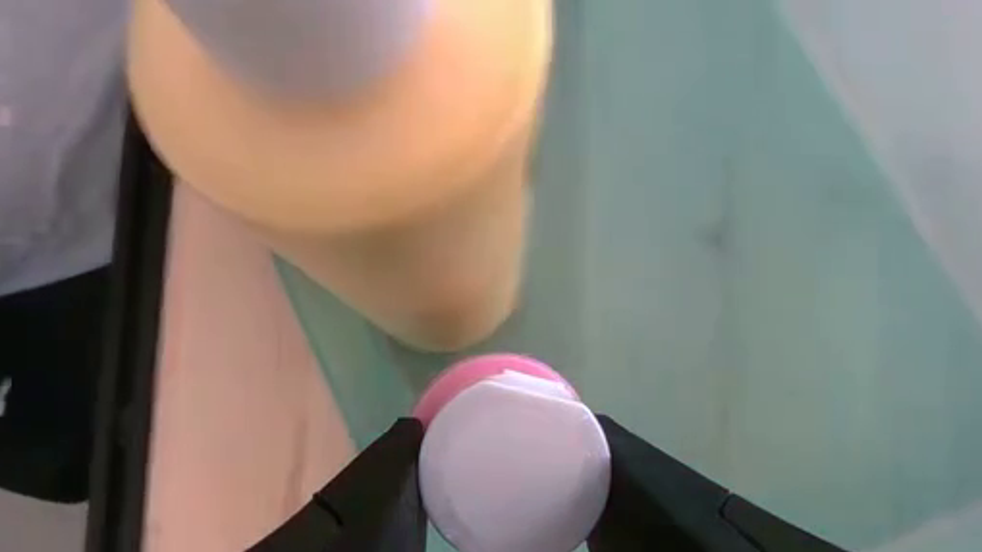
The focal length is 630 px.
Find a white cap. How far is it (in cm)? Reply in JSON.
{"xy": [518, 446], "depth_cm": 8.7}
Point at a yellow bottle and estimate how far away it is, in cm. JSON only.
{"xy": [336, 112], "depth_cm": 6.8}
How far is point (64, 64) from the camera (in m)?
0.36
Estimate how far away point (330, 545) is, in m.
0.06
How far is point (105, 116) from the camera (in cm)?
34.3
